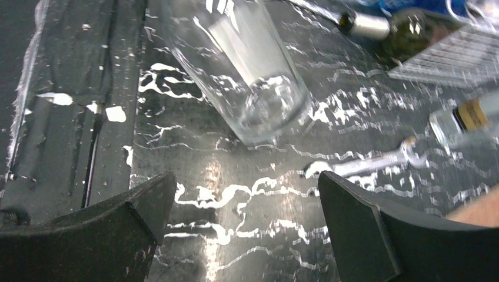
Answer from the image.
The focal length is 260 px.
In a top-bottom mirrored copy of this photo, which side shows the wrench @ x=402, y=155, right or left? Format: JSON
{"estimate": "right"}
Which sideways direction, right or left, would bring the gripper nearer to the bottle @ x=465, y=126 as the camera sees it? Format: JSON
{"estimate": "right"}
